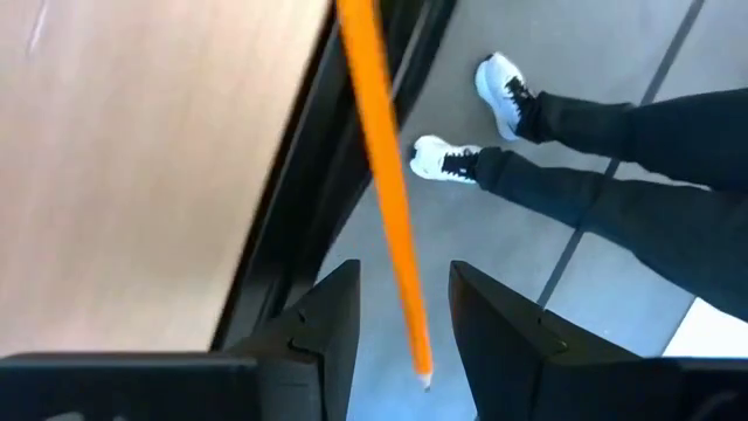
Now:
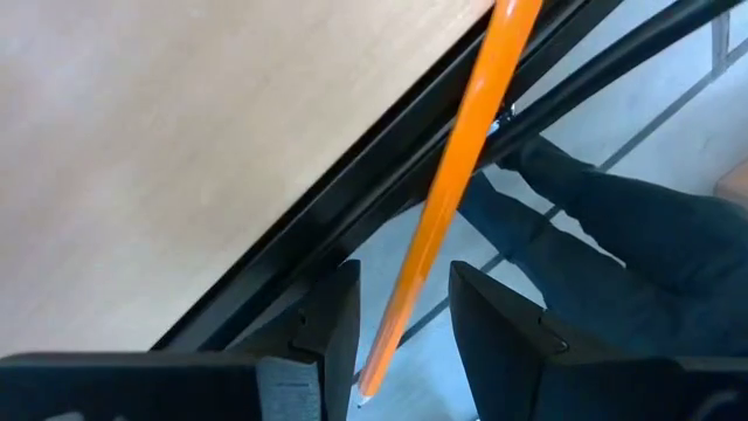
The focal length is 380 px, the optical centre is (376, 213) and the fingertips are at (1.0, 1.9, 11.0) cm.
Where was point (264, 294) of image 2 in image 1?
[283, 287]
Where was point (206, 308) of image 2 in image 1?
[237, 302]
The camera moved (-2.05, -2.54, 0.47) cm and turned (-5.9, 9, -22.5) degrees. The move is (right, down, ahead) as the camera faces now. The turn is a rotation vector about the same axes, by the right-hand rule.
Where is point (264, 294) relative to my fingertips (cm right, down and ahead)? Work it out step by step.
Match in image 1: (283, 287)
Lens distortion: small
Without the rotation = (283, 287) rotated by (5.9, -9, 22.5) degrees = (204, 196)
Shift in y = 196 - 294 = -98 px
Pixels from centre = 196 - 213 = -17 px
Depth = (focal length * move down - pixels from centre * move ahead) / shift = (380 * (-2.54) - (-17) * 0.47) / (-98) = (-965.2 - (-7.99)) / (-98) = -957.21 / (-98) = 9.8 cm
Right of the camera = (x - centre x) * depth / focal length = (264 - 376) * 9.8 / 380 = -2.9 cm
Down from the camera = (y - centre y) * depth / focal length = (294 - 213) * 9.8 / 380 = 2.1 cm
From the fingertips = (right, down, depth) - fingertips = (-2.9, 2.1, 9.8) - (1.0, 1.9, 11.0) = (-3.9, 0.2, -1.2) cm
Between the fingers? maybe
